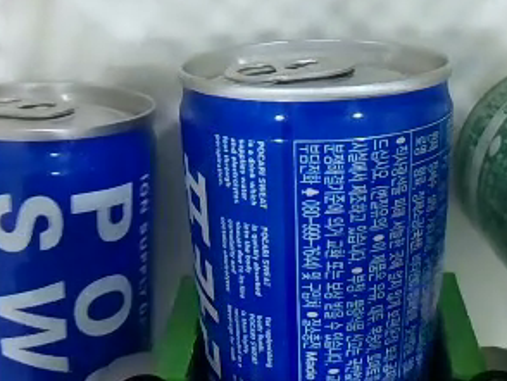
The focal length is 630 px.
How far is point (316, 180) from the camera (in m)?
0.098
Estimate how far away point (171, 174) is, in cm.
15.8
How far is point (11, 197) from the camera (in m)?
0.108
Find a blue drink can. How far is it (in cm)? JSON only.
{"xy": [318, 140], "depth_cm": 9.7}
